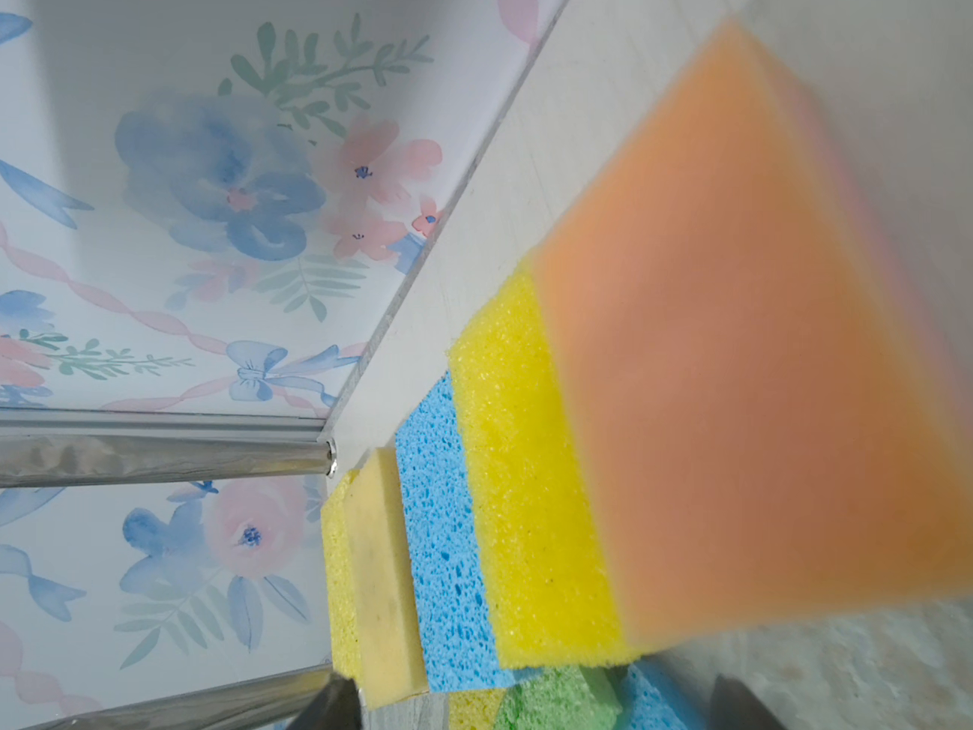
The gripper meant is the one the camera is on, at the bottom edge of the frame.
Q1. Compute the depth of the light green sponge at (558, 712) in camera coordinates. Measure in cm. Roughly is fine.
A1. 22 cm

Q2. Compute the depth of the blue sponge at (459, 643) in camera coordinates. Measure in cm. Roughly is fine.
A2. 20 cm

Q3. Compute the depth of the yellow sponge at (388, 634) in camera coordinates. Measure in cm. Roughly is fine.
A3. 25 cm

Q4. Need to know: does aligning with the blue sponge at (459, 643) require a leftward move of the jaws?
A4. Yes

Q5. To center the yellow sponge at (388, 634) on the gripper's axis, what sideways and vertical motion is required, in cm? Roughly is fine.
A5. Left by 7 cm, down by 11 cm

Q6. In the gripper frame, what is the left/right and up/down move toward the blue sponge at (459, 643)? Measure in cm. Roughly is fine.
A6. Left by 3 cm, down by 8 cm

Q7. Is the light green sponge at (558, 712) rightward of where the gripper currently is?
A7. Yes

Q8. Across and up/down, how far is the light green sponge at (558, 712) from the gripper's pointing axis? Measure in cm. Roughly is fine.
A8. Right by 1 cm, down by 11 cm

